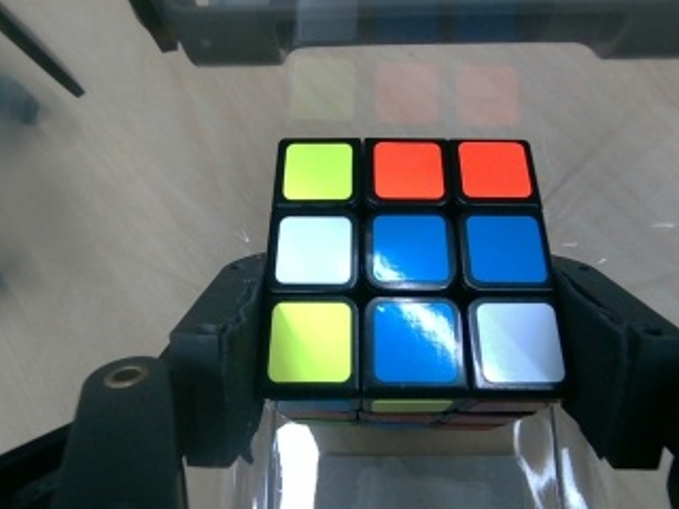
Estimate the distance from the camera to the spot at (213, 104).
~0.200 meters
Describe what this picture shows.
A black gripper holds a scrambled puzzle cube with yellow-green, red-orange, blue and white stickers, above a clear plastic item and a pale wood-look surface.
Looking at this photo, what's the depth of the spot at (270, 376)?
~0.083 meters
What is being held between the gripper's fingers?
A Rubik's-style puzzle cube
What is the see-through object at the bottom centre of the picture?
A clear plastic, box-like item
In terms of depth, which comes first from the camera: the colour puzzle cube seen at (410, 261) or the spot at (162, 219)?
the colour puzzle cube seen at (410, 261)
